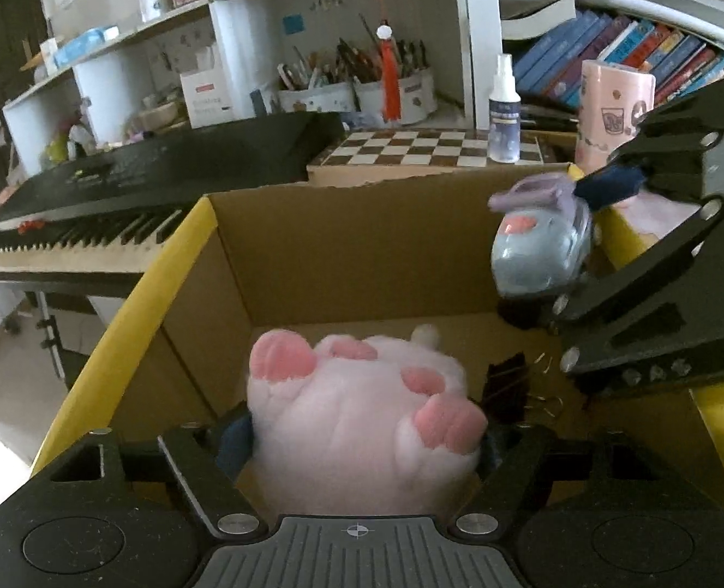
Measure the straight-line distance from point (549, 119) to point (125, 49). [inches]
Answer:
36.4 inches.
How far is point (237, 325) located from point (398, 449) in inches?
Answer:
8.1 inches.
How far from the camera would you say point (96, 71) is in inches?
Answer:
26.2 inches.
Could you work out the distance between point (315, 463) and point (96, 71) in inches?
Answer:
38.3 inches.
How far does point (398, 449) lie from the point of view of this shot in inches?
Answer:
3.9 inches.
